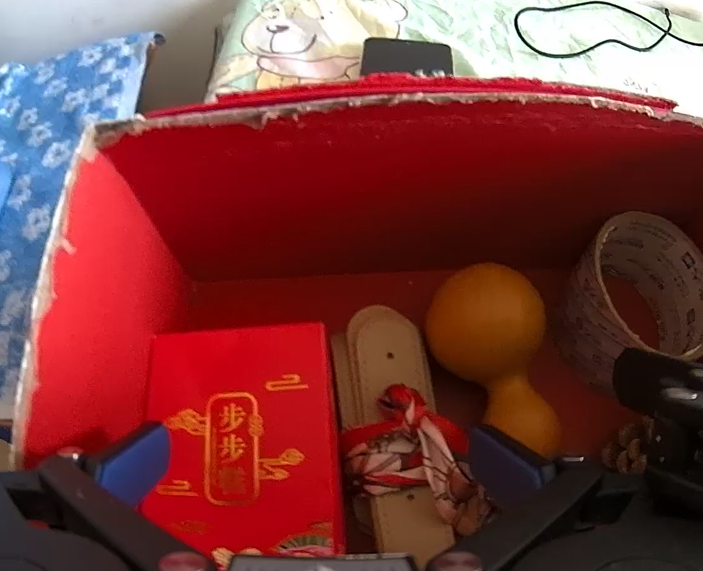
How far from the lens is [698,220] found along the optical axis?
0.20 m

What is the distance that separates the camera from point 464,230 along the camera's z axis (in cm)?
22.4

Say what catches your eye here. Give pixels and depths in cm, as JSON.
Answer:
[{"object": "blue patterned towel", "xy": [12, 248], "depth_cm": 29.9}, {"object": "red cardboard box", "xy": [107, 273], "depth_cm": 15.7}, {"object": "red-and-white knotted cloth", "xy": [410, 449], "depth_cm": 18.5}, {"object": "pale flat strip", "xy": [388, 349], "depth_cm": 20.5}]

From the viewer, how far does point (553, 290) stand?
9.90 inches

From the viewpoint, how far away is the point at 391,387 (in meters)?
0.19

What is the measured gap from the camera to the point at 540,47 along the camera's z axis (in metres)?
0.37

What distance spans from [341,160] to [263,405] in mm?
102

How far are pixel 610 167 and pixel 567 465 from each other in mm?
142

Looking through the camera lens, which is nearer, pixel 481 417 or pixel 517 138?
pixel 517 138

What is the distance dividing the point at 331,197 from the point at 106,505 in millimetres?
154

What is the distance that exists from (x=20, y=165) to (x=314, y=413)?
0.36 meters

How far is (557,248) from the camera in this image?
239 mm

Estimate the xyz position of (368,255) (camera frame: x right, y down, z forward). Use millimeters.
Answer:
(9, -15, 242)

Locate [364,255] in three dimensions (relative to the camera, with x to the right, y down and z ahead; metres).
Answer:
(0.007, -0.015, 0.242)

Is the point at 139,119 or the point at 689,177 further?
the point at 689,177

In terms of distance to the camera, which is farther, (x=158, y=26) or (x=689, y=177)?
(x=158, y=26)

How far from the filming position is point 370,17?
0.39m

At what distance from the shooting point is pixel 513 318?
0.628ft
